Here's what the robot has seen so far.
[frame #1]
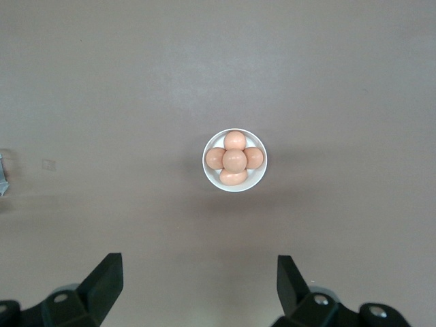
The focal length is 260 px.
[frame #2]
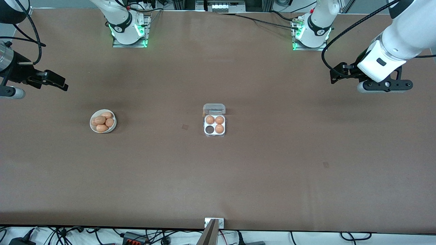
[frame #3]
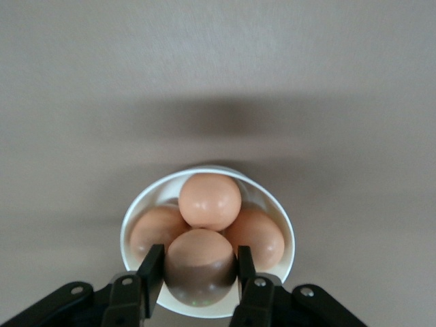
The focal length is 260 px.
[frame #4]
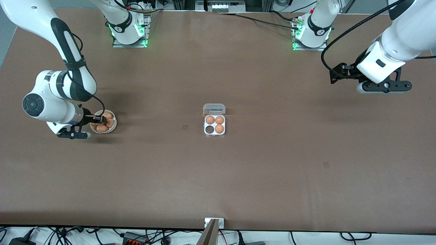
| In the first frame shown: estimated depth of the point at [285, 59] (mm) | 495 |
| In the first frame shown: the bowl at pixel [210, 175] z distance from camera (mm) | 507 |
